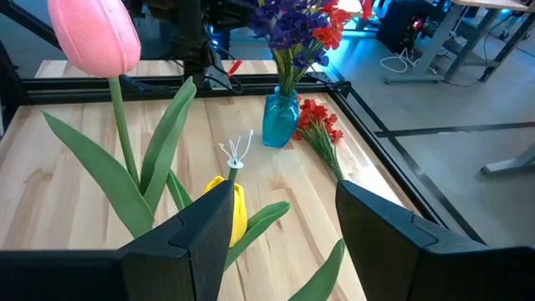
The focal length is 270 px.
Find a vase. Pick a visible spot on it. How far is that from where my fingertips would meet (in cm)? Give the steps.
Where the fingertips would meet: pixel (292, 193), depth ≈ 10.9 cm
Vase: pixel (281, 109), depth ≈ 51.3 cm
Forward = object depth − fingertip depth = 51.3 − 10.9 = 40.4 cm
Right of the fingertips ≈ 1.9 cm
Down from the fingertips ≈ -9.0 cm
Straight-line distance = √(forward² + right² + down²) = √(40.4² + 1.9² + (-9.0)²) = 41.4 cm
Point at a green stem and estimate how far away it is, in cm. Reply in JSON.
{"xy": [112, 80], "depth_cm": 12.7}
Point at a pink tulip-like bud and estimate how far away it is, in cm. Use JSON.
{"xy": [92, 23], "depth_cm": 10.1}
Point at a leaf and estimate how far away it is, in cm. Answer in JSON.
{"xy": [106, 170], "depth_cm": 13.3}
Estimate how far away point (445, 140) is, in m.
2.177
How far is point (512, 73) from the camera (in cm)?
340.0
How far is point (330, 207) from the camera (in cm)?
49.1
